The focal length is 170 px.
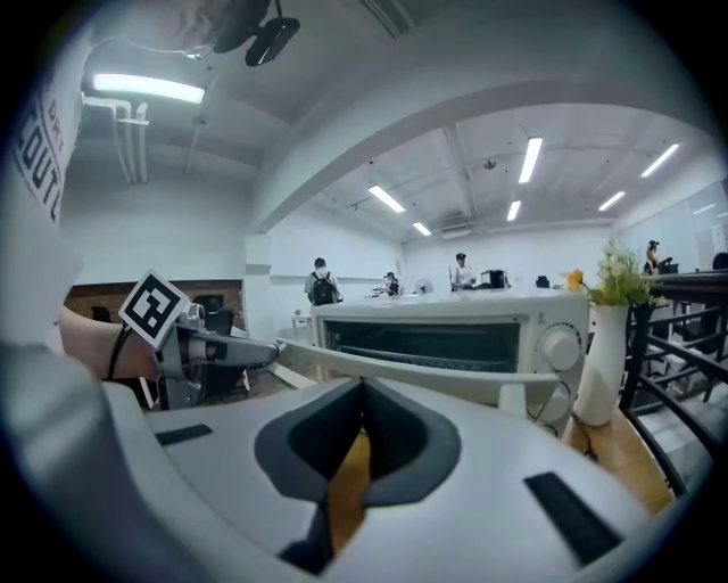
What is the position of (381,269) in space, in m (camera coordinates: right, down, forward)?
(0.455, -0.767, 5.388)

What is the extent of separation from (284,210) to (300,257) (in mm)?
1447

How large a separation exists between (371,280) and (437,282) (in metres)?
2.63

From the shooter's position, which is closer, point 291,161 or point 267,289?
point 291,161

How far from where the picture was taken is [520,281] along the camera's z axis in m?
4.38

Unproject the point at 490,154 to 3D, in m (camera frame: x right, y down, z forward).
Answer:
(2.445, -2.758, 2.384)

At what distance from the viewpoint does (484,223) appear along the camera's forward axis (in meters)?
4.81

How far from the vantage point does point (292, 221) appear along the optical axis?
9.952ft

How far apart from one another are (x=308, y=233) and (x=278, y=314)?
172.8 centimetres

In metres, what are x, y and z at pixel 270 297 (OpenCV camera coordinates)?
(-1.590, 0.072, 2.578)

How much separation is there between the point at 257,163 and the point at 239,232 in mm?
1134

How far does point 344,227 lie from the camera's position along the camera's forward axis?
414.2cm

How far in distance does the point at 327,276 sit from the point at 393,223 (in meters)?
3.95

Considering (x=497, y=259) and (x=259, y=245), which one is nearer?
(x=259, y=245)

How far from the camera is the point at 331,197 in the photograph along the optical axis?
345.0cm

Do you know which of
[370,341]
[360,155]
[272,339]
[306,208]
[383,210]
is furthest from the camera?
[383,210]

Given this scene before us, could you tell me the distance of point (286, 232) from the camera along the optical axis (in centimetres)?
292.5

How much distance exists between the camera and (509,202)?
13.435ft

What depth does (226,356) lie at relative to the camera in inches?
6.46

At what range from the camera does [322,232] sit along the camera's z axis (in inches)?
142.20

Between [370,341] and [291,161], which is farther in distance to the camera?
[291,161]

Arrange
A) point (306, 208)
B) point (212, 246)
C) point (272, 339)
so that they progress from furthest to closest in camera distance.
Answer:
1. point (306, 208)
2. point (272, 339)
3. point (212, 246)

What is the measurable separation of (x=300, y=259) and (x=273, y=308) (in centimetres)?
107.7
